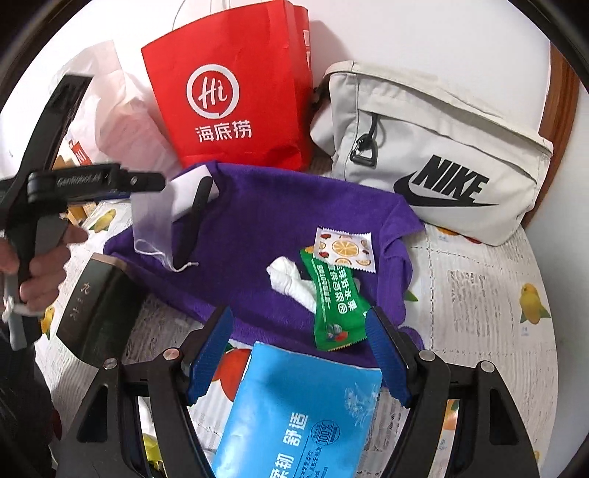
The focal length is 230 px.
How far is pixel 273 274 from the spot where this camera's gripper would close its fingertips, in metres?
0.09

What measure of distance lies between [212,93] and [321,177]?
194 mm

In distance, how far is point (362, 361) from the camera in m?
0.15

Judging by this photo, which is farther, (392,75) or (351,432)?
(392,75)

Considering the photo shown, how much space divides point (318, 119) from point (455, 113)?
0.18 meters

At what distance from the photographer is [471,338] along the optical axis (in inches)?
6.75

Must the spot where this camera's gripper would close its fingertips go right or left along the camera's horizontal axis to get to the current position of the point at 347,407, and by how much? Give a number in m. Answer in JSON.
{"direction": "right", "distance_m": 0.027}

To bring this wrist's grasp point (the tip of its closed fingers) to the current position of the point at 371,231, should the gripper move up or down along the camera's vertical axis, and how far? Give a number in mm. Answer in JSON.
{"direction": "up", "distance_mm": 59}

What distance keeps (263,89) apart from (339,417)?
0.33 meters

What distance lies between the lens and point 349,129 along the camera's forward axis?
0.25 meters

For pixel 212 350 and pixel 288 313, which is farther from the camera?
pixel 288 313

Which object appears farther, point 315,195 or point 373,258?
point 315,195

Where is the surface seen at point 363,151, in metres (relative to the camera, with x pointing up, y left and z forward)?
(0.116, -0.076, 0.242)

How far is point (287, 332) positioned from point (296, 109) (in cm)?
26.1

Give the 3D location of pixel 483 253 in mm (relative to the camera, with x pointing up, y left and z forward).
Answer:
(-4, -254, 237)

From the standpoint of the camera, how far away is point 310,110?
0.30m

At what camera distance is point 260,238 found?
267mm

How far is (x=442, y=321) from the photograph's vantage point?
0.19 meters

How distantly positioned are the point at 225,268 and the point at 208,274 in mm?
21

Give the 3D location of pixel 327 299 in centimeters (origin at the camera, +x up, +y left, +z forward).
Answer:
(-4.3, -2.5, 19.7)

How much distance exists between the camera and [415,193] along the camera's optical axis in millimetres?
237

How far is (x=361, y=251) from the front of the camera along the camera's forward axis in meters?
0.23

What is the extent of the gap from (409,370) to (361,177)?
246 millimetres

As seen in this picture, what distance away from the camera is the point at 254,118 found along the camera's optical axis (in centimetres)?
26.4

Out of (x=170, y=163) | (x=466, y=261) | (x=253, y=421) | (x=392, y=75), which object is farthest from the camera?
(x=170, y=163)

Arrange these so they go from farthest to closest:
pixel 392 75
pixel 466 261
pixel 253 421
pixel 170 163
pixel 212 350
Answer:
pixel 170 163 > pixel 466 261 > pixel 392 75 > pixel 253 421 > pixel 212 350

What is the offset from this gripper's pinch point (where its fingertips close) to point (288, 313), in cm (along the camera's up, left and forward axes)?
(-2.3, 1.1, 7.7)
